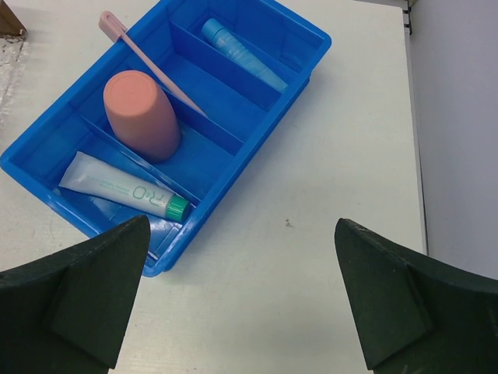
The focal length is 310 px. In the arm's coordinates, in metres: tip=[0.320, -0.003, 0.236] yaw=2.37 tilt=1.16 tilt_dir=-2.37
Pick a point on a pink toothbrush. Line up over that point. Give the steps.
Pink toothbrush: at (110, 23)
Where the gripper would land: (227, 256)
Offset right in the image ≈ -0.137 m
Offset up in the image ≈ 0.237 m
Image right, in the arm's axes = (cos(yaw), sin(yaw)) = (cos(2.37), sin(2.37)) = (-0.717, 0.697)
Image up, in the arm's axes = (-sin(yaw), cos(yaw)) = (-0.697, -0.717)
Move = offset right × image right + offset up × image up = -0.137 × (-0.717, 0.697) + 0.237 × (-0.697, -0.717) = (-0.067, -0.265) m
New position = tip + move = (0.320, -0.003) + (-0.067, -0.265) = (0.253, -0.268) m
Length of the move = √((-0.067)² + (-0.265)²) = 0.273 m
Lined up before the move (within 0.02 m)? 0.273 ≥ 0.02, so no
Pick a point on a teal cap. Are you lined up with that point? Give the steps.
Teal cap: at (179, 206)
Where the gripper would land: (227, 256)
Offset right in the image ≈ -0.058 m
Offset up in the image ≈ 0.052 m
Image right, in the arm's axes = (cos(yaw), sin(yaw)) = (cos(2.37), sin(2.37)) = (-0.717, 0.697)
Image up, in the arm's axes = (-sin(yaw), cos(yaw)) = (-0.697, -0.717)
Move = offset right × image right + offset up × image up = -0.058 × (-0.717, 0.697) + 0.052 × (-0.697, -0.717) = (0.005, -0.078) m
New position = tip + move = (0.320, -0.003) + (0.005, -0.078) = (0.325, -0.081) m
Length of the move = √(0.005² + (-0.078)²) = 0.078 m
Lined up (within 0.02 m)? 0.078 ≥ 0.02, so no
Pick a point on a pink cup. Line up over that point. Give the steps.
Pink cup: at (138, 109)
Where the gripper would land: (227, 256)
Offset right in the image ≈ -0.093 m
Offset up in the image ≈ 0.131 m
Image right, in the arm's axes = (cos(yaw), sin(yaw)) = (cos(2.37), sin(2.37)) = (-0.717, 0.697)
Image up, in the arm's axes = (-sin(yaw), cos(yaw)) = (-0.697, -0.717)
Move = offset right × image right + offset up × image up = -0.093 × (-0.717, 0.697) + 0.131 × (-0.697, -0.717) = (-0.025, -0.159) m
New position = tip + move = (0.320, -0.003) + (-0.025, -0.159) = (0.295, -0.162) m
Length of the move = √((-0.025)² + (-0.159)²) = 0.161 m
Lined up before the move (within 0.02 m)? 0.161 ≥ 0.02, so no
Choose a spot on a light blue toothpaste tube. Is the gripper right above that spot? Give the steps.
Light blue toothpaste tube: at (215, 33)
Where the gripper would land: (227, 256)
Offset right in the image ≈ -0.026 m
Offset up in the image ≈ 0.298 m
Image right, in the arm's axes = (cos(yaw), sin(yaw)) = (cos(2.37), sin(2.37)) = (-0.717, 0.697)
Image up, in the arm's axes = (-sin(yaw), cos(yaw)) = (-0.697, -0.717)
Move = offset right × image right + offset up × image up = -0.026 × (-0.717, 0.697) + 0.298 × (-0.697, -0.717) = (-0.189, -0.232) m
New position = tip + move = (0.320, -0.003) + (-0.189, -0.232) = (0.131, -0.235) m
Length of the move = √((-0.189)² + (-0.232)²) = 0.299 m
Lined up (within 0.02 m)? 0.299 ≥ 0.02, so no
